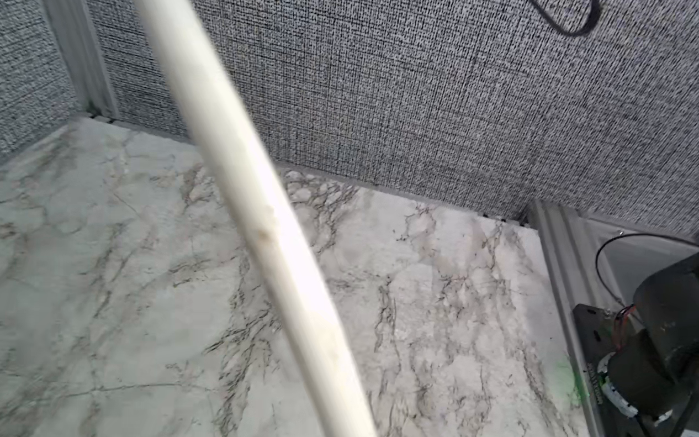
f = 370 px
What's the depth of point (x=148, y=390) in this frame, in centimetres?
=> 29.5 centimetres
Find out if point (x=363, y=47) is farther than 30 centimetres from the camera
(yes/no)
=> Yes
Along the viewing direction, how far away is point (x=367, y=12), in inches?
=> 19.6 inches
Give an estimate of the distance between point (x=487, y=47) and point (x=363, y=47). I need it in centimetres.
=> 16.0 centimetres
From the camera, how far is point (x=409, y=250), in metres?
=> 0.464 metres
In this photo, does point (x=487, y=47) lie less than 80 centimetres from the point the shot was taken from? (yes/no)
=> Yes
